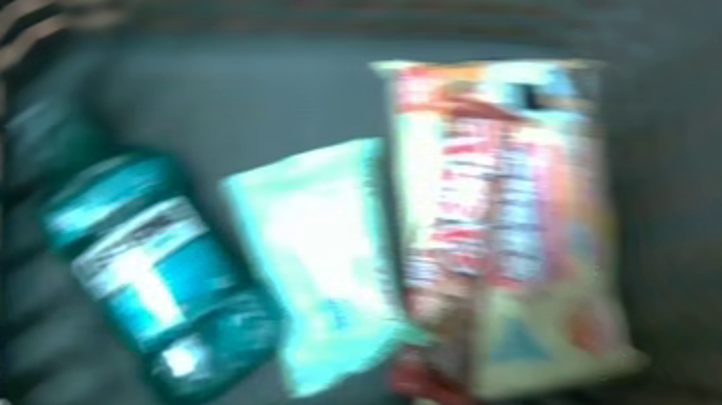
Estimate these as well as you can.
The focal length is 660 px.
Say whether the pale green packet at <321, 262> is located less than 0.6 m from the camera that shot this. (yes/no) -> yes
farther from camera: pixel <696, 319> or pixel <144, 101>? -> pixel <144, 101>
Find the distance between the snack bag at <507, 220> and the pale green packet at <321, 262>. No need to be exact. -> around 0.11 m
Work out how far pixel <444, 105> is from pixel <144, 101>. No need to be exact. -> around 0.18 m
